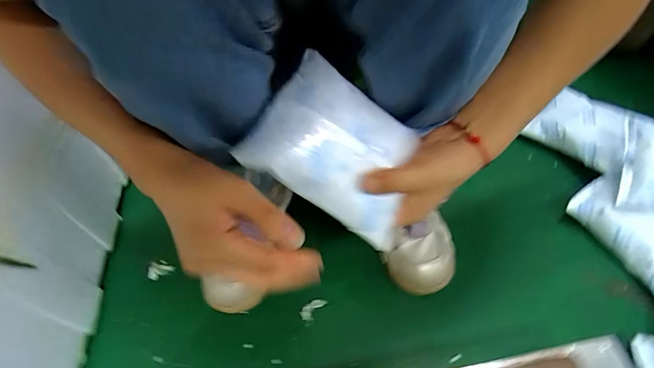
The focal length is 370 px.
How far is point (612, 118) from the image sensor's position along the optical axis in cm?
54.2

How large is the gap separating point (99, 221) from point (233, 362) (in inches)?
11.02

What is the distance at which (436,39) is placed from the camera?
24.2 cm

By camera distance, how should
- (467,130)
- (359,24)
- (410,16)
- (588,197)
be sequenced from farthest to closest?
(588,197), (467,130), (359,24), (410,16)

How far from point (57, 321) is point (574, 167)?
73.5 cm

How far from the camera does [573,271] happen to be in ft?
1.662

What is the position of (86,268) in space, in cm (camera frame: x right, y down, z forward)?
(-32.0, 11.2, 49.3)

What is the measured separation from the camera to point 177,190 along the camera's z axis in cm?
25.5

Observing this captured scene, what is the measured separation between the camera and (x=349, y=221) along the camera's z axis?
32.8 cm

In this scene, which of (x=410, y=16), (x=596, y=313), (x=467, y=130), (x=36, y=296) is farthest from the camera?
(x=596, y=313)

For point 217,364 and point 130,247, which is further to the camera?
point 130,247

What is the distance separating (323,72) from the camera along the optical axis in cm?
32.1

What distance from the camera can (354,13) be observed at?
25.9 cm

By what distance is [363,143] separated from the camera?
0.310 metres

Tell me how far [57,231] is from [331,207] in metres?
0.358

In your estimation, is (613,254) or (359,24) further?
(613,254)

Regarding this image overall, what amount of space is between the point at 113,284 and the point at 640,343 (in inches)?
26.63

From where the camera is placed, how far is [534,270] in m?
0.526

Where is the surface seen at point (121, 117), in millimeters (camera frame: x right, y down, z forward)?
(-152, -49, 274)

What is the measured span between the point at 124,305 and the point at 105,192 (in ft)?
0.573

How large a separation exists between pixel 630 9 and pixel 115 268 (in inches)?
26.18

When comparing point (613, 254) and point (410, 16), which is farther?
point (613, 254)

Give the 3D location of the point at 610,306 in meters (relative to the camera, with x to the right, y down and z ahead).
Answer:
(0.361, 0.156, 0.473)
